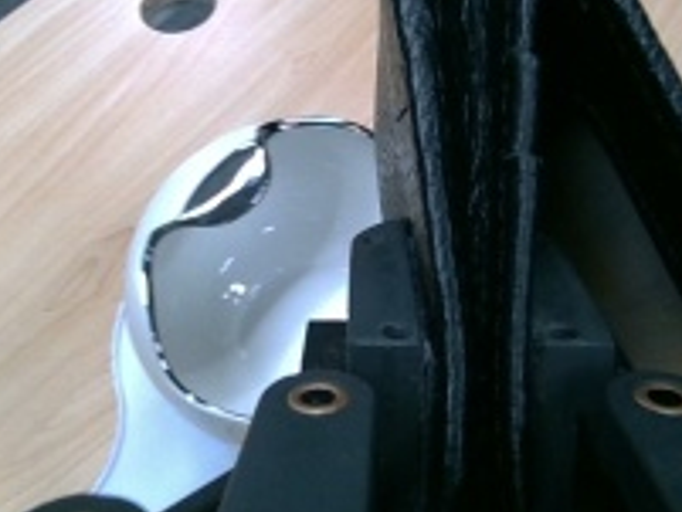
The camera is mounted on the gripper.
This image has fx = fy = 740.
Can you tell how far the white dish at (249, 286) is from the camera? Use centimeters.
35.3 cm
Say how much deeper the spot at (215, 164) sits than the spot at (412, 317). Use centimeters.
19.3 cm
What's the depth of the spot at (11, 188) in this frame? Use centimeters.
42.1 cm
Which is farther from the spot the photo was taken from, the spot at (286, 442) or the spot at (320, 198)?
the spot at (320, 198)
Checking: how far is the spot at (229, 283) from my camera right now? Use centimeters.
33.9 cm
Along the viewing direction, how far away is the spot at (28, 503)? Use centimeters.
33.8 cm
